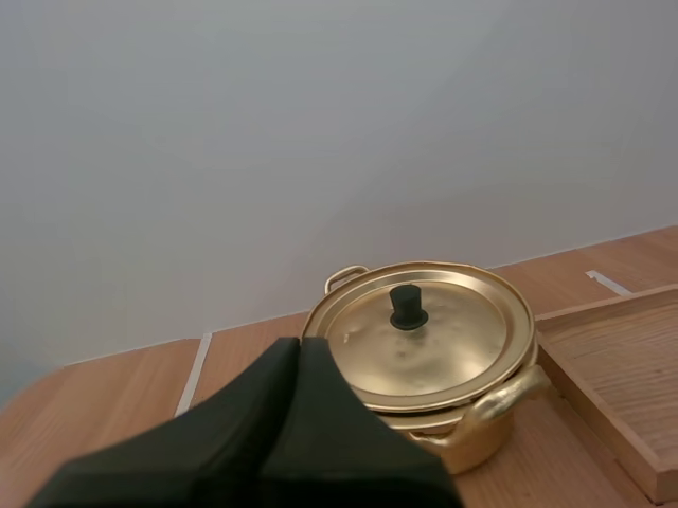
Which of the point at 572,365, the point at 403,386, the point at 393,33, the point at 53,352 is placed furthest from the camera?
the point at 53,352

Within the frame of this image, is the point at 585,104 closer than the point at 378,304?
No

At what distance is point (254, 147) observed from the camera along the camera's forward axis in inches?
17.04

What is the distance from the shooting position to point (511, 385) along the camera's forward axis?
0.672ft

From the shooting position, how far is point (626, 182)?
1.611 feet

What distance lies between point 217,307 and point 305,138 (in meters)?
0.226

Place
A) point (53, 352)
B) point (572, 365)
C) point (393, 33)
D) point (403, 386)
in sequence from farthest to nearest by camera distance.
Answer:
point (53, 352) → point (393, 33) → point (572, 365) → point (403, 386)

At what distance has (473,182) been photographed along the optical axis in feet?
1.547

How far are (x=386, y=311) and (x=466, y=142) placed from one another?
0.769 ft

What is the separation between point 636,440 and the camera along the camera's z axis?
0.238 meters

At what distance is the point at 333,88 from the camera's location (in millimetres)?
419

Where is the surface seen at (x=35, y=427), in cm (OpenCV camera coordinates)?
(-30.4, 17.7, 40.4)

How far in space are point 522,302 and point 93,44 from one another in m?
0.436

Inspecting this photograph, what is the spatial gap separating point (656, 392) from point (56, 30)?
57.0 cm

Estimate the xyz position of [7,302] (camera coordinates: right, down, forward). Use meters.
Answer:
(-0.383, 0.062, 0.467)

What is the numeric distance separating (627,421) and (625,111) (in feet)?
1.160

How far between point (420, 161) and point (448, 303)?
19.5 cm

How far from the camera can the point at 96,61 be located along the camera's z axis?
1.267ft

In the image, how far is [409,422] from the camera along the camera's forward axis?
9.01 inches

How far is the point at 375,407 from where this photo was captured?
238 mm

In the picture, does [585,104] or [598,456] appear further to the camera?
[585,104]

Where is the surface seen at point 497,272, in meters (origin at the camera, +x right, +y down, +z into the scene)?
(0.186, 0.030, 0.502)

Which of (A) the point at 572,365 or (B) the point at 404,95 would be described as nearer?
(A) the point at 572,365
